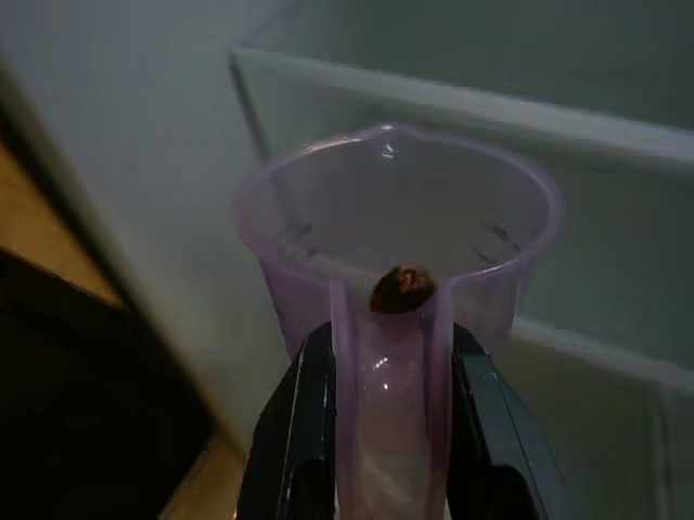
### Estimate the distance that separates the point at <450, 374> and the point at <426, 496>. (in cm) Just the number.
3.1

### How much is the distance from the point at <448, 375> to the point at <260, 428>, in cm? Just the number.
3.5

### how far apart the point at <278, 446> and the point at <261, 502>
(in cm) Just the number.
0.9

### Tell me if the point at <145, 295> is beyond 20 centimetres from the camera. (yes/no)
yes

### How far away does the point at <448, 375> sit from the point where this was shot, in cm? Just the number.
8.1

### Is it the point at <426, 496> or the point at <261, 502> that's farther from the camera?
point at <426, 496>

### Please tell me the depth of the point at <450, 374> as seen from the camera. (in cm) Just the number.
8.0

